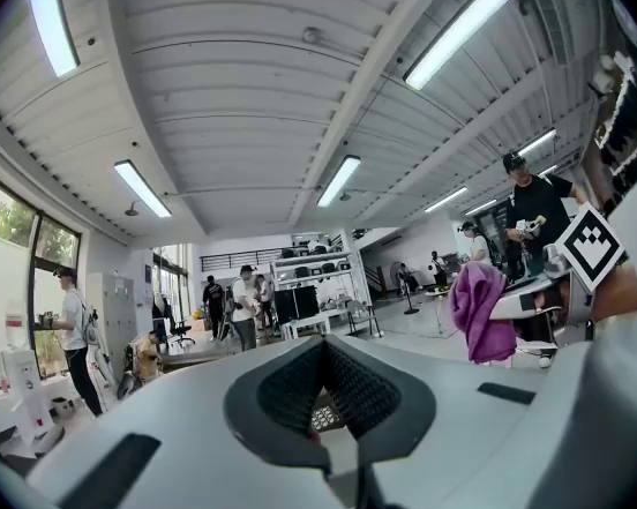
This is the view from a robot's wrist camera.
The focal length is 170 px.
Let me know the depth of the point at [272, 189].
It's 281.8 centimeters away.
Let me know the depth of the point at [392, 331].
It's 328.4 centimeters away.
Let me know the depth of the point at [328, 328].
It's 258.8 centimeters away.
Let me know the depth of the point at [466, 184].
It's 367.3 centimeters away.
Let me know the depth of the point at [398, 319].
It's 410.0 centimeters away.
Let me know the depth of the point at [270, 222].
It's 405.8 centimeters away.
